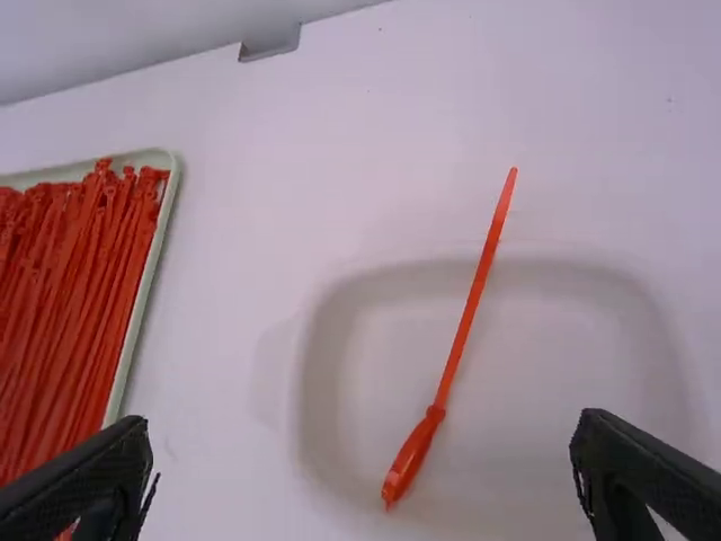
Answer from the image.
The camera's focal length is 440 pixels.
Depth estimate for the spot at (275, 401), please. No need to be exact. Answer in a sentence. The spot at (275, 401) sits 28 cm from the camera.
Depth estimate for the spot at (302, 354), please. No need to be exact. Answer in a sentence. The spot at (302, 354) sits 24 cm from the camera.
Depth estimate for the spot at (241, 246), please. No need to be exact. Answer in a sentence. The spot at (241, 246) sits 34 cm from the camera.
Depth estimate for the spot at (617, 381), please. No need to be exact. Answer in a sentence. The spot at (617, 381) sits 22 cm from the camera.
